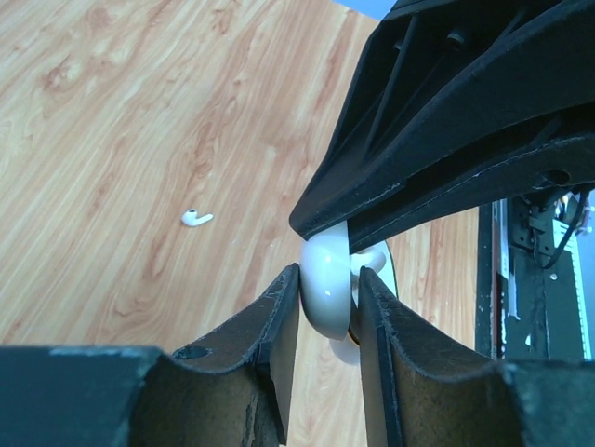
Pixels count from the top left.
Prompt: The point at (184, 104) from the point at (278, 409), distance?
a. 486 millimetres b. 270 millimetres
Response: a

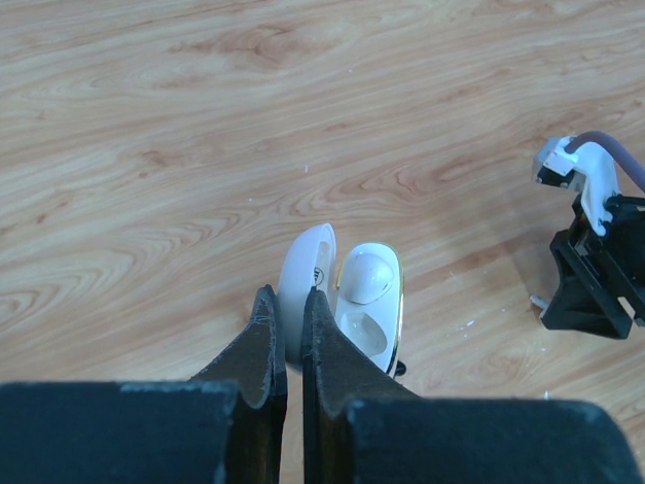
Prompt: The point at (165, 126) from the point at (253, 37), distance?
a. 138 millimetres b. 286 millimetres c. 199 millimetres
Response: a

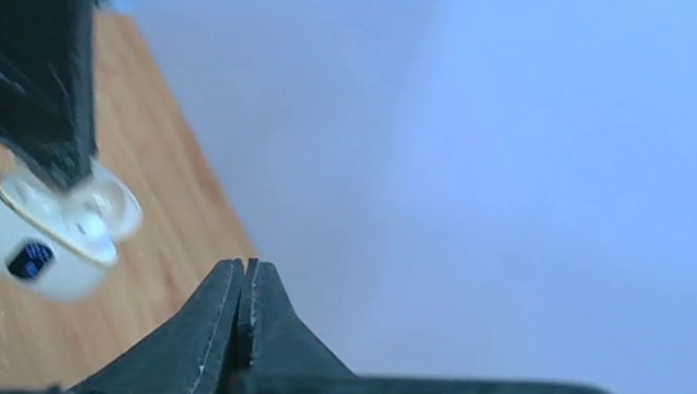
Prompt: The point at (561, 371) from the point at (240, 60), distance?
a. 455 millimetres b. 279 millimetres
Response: a

